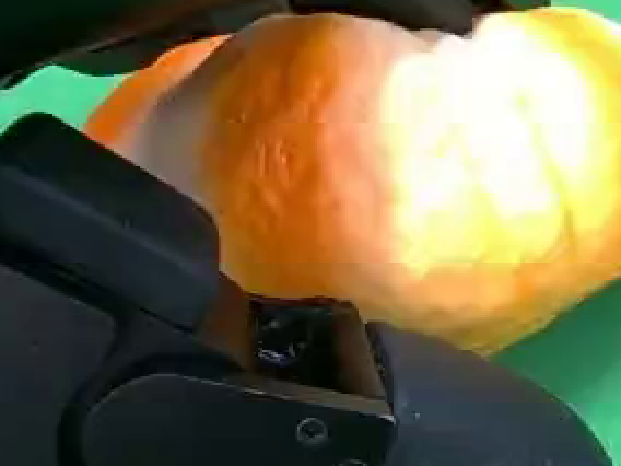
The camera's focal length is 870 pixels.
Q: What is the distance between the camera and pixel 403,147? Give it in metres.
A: 0.123 metres
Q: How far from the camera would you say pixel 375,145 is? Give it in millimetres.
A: 122 millimetres
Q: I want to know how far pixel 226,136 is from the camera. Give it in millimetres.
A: 127 millimetres
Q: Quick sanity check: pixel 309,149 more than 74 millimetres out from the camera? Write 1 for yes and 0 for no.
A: 1
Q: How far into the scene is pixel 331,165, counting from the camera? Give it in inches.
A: 4.8 inches
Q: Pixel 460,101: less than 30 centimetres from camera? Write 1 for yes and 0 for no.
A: 1
